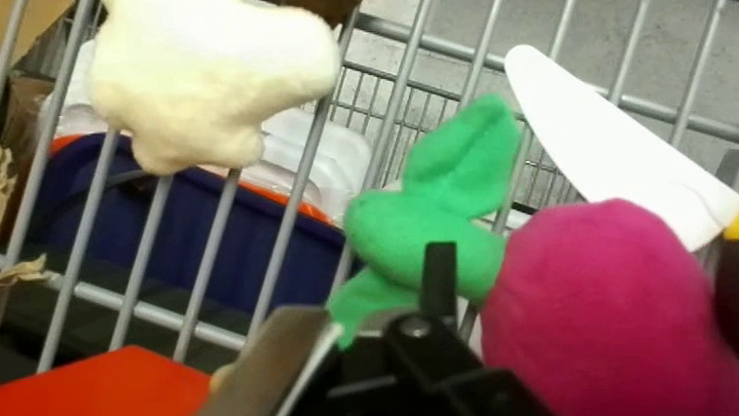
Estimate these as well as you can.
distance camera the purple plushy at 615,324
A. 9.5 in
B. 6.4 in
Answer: B
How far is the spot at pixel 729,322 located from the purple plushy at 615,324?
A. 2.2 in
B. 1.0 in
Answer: B
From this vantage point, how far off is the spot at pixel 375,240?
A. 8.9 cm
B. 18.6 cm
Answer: B
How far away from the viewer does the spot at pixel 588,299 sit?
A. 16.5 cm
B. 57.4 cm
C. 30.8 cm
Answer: A
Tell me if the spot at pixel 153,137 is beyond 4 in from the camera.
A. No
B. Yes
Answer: B
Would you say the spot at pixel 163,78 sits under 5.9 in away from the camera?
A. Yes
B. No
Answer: B
